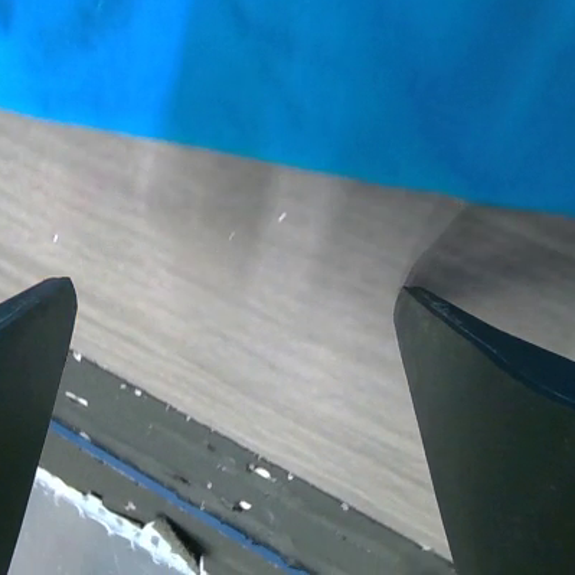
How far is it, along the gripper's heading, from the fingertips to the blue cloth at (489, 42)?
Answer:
16 millimeters
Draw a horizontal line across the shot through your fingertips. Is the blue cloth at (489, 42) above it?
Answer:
yes
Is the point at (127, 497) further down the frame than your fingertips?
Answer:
yes
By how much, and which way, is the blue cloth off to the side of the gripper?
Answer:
50 millimeters to the right
